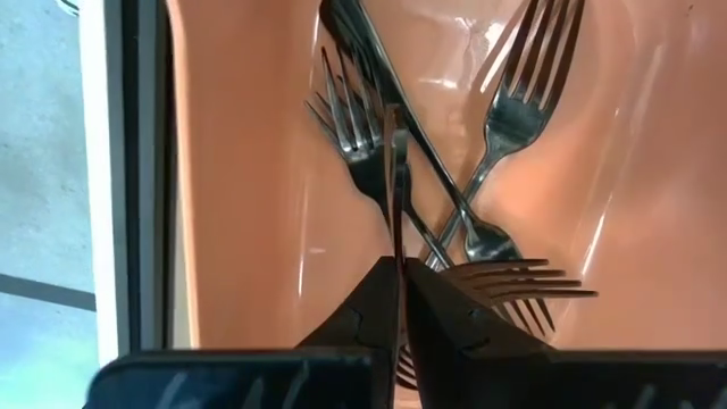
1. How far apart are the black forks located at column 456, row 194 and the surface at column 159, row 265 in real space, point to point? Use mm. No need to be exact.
149 mm
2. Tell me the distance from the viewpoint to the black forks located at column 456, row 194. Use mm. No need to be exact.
172 mm
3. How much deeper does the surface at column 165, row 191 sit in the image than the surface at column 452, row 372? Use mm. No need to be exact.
107 mm
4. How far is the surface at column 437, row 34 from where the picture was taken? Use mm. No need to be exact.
150 mm
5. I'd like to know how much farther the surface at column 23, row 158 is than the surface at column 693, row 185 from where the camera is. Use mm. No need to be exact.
880 mm
